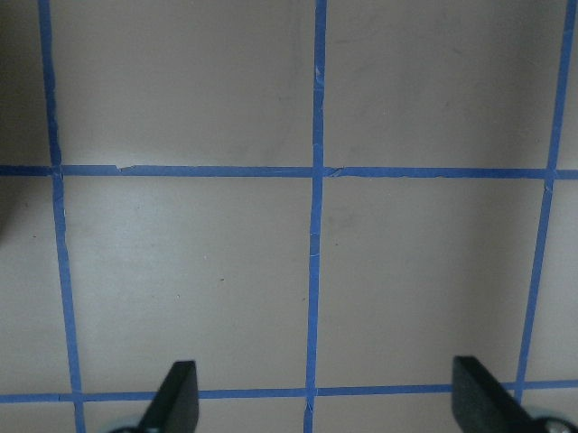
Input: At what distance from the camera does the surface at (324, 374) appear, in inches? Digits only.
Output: 18.6
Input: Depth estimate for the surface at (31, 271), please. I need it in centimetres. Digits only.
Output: 42.5
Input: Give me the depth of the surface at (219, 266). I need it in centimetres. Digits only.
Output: 43.9
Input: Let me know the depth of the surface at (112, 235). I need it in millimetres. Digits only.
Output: 424
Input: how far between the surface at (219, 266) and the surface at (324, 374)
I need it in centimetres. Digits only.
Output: 17.3
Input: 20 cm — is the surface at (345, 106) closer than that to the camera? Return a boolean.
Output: false
